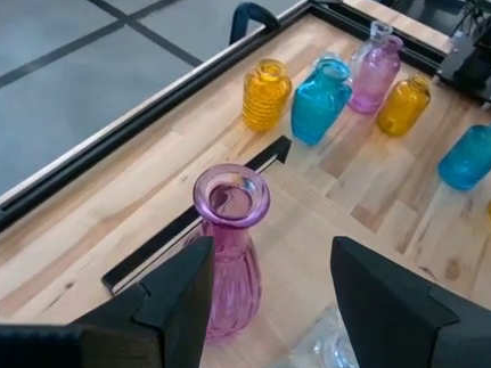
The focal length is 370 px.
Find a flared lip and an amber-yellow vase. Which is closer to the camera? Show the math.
Flared lip: at (218, 170), depth ≈ 17.5 cm
Amber-yellow vase: at (267, 93), depth ≈ 53.9 cm
Compare the depths: 17.5 < 53.9
Closer to the camera: flared lip
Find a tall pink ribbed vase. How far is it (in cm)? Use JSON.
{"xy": [231, 189], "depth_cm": 17.4}
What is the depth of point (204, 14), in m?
2.363
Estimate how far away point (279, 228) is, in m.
0.327
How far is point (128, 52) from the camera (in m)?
2.018
